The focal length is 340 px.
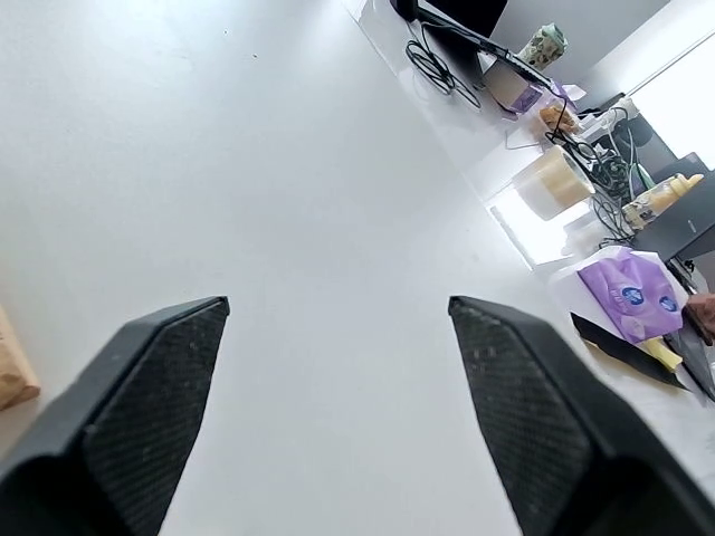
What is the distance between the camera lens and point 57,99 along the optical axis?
0.151 meters

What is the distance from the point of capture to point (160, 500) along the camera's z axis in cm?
6.7

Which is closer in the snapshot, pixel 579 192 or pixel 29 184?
pixel 29 184

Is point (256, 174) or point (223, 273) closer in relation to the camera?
point (223, 273)

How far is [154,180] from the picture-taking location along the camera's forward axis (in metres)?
0.160

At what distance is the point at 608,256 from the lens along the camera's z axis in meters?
0.439

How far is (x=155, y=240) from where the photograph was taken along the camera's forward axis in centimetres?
14.6

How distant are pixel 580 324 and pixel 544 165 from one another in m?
0.338

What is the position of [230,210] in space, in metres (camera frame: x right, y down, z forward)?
(-0.063, -0.040, 0.176)

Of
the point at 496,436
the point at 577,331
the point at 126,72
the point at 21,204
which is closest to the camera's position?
the point at 496,436

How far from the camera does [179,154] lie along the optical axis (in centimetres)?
17.5

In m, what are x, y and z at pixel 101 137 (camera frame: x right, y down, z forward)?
(-0.115, -0.068, 0.155)

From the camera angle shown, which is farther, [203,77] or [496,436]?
[203,77]

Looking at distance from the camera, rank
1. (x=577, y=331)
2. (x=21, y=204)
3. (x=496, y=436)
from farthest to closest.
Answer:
(x=577, y=331) > (x=21, y=204) > (x=496, y=436)

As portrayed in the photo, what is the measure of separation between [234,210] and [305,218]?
4.3 centimetres

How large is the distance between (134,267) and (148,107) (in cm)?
9.8

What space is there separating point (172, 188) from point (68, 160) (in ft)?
0.130

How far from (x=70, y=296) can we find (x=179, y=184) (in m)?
0.072

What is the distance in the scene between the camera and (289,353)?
155mm

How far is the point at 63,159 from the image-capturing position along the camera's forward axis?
5.55 inches

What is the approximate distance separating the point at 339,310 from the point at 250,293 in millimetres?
49

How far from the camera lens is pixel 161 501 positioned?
67 millimetres

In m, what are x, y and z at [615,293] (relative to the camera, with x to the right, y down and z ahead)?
(0.340, 0.008, 0.439)
